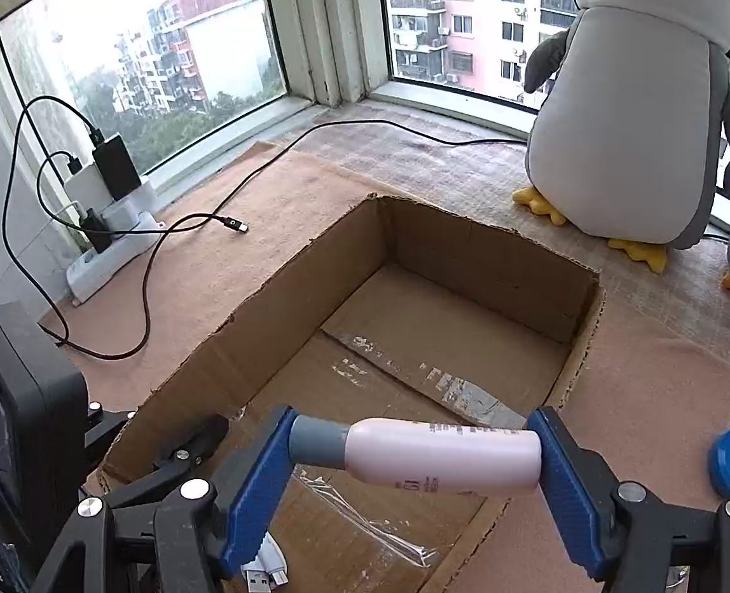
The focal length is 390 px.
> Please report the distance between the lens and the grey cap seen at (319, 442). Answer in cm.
10.3 cm
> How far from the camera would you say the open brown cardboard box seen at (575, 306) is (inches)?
8.2 in
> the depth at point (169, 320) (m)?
0.313 m
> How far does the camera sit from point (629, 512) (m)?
0.057 m
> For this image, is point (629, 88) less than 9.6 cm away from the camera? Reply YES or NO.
NO
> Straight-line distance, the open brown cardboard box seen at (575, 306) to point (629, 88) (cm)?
16.8 cm
